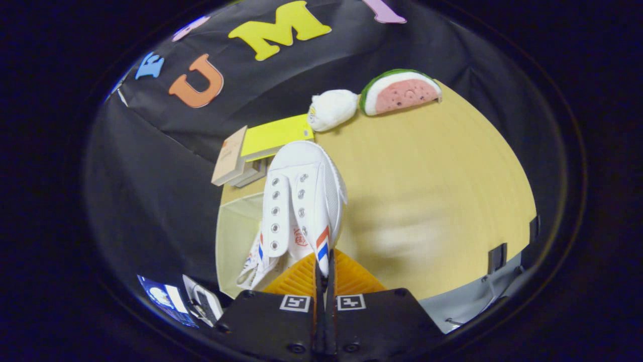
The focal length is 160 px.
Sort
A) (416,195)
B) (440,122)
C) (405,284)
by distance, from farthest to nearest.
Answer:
(440,122)
(416,195)
(405,284)

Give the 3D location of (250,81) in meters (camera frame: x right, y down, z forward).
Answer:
(-0.340, -0.531, 0.516)

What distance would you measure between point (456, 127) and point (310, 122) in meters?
0.49

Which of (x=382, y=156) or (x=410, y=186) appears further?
(x=382, y=156)

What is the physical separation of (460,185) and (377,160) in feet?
0.78

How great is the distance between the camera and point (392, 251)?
282 millimetres

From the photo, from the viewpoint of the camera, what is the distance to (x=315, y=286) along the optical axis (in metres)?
0.08

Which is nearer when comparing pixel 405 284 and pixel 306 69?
pixel 405 284

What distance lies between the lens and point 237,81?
1.635 ft

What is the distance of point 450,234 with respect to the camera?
0.767 ft

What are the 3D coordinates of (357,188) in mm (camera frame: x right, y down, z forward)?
(78, 12, 402)

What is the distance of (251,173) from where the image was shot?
546 millimetres

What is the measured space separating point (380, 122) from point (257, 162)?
462 millimetres

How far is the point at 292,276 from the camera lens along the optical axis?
0.302 feet

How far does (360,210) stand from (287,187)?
10.30 inches

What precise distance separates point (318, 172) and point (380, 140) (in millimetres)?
375

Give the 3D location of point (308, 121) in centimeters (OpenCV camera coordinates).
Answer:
(-6.2, -25.7, 53.4)

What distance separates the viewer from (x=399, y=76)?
32.6 cm

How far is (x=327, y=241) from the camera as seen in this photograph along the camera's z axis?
4.67 inches

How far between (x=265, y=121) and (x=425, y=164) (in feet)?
2.46

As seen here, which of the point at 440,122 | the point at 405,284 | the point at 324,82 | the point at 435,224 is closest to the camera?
the point at 405,284

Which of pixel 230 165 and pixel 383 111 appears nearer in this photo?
pixel 383 111

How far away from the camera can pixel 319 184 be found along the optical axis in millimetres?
134
